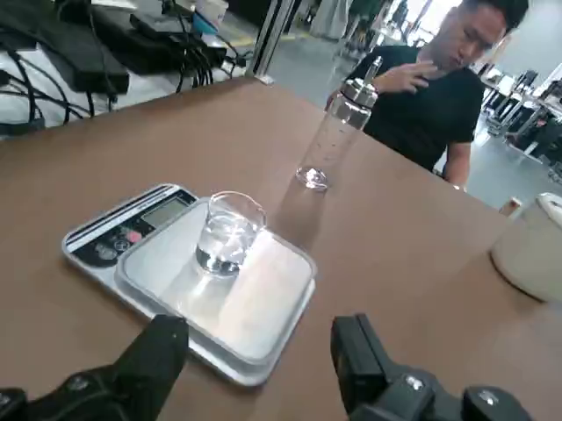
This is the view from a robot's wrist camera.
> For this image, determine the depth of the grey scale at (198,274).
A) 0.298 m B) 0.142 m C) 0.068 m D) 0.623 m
A) 0.298 m
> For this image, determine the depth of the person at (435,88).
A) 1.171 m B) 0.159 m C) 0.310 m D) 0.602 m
A) 1.171 m
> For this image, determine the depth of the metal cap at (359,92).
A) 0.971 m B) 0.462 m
B) 0.462 m
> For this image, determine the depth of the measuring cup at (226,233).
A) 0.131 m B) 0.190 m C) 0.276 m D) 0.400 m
C) 0.276 m
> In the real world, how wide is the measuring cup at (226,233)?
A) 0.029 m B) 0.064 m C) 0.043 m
C) 0.043 m
